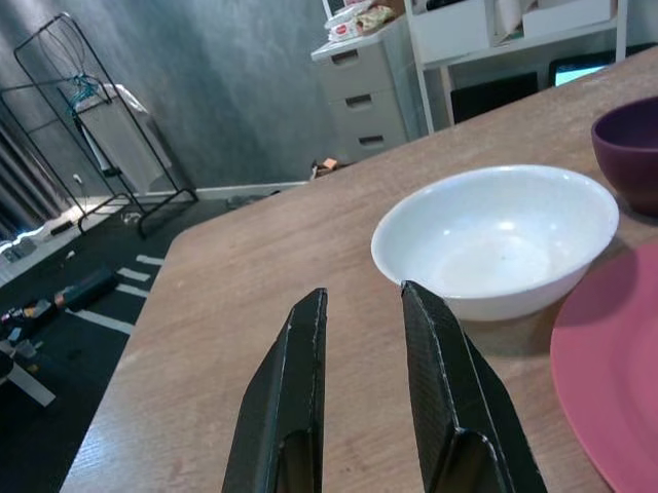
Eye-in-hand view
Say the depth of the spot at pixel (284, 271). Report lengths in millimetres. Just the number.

431

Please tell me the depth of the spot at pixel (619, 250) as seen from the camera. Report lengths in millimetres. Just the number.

279

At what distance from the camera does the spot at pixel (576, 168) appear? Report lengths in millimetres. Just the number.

386

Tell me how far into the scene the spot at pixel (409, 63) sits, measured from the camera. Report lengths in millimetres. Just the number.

1299

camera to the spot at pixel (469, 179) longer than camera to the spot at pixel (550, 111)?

nope

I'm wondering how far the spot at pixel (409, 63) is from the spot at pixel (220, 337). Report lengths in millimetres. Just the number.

1179

